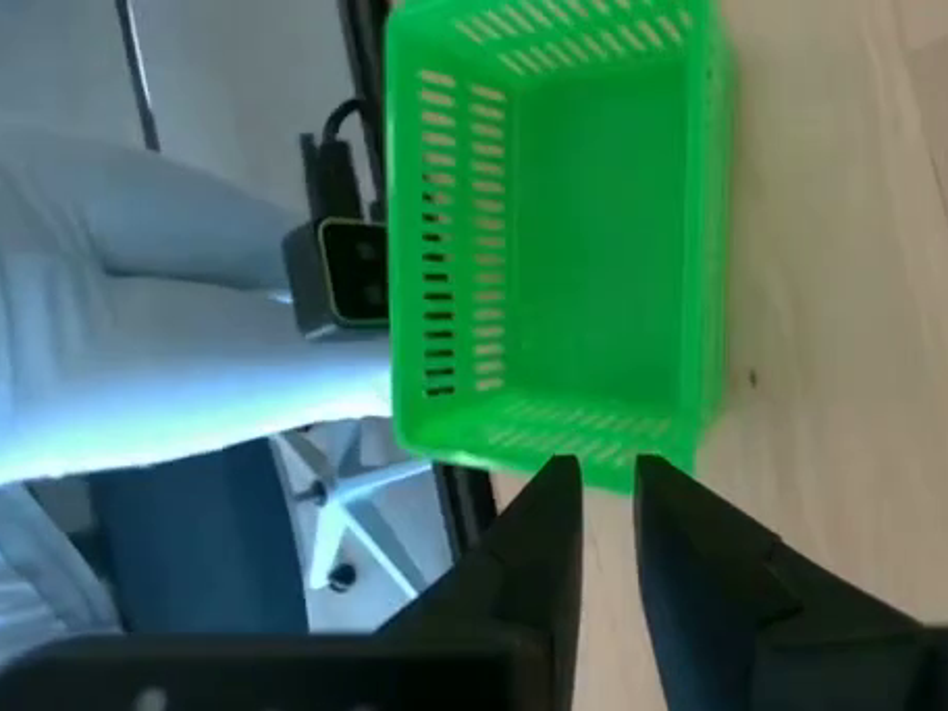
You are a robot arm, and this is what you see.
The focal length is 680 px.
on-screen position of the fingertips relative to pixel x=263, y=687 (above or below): Above
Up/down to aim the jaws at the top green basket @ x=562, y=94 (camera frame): Up
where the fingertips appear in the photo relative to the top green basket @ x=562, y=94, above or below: Below
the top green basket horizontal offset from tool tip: Left by 0.7 cm
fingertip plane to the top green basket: 17.8 cm
